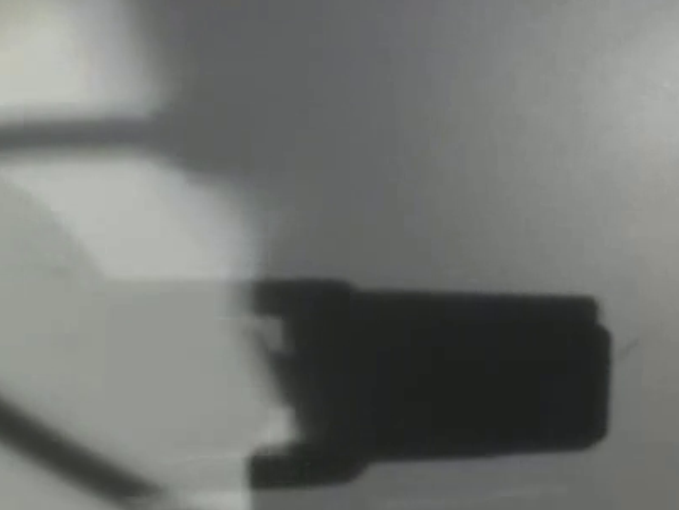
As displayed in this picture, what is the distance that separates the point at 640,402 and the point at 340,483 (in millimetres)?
58

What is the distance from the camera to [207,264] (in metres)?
0.214

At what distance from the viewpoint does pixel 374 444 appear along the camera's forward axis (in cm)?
22.4

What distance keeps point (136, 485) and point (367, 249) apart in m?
0.059

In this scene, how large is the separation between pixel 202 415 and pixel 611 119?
3.45 inches

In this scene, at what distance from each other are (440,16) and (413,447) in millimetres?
76

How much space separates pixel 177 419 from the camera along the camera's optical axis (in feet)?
0.718

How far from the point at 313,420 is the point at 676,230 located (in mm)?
73

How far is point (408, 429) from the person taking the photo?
0.224 metres

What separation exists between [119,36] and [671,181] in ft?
0.314

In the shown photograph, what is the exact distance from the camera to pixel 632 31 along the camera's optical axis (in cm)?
21.2

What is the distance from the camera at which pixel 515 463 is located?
0.745ft

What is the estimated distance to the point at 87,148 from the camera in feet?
0.681

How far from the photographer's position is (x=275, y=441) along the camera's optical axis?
222 mm

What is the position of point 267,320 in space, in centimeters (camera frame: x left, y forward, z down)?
(1.2, 21.7, 1.2)

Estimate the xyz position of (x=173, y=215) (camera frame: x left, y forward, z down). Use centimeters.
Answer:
(2.7, 21.1, -0.6)

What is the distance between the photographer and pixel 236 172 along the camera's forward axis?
0.691 feet

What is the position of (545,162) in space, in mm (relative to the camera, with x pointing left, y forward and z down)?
(-36, 215, -16)
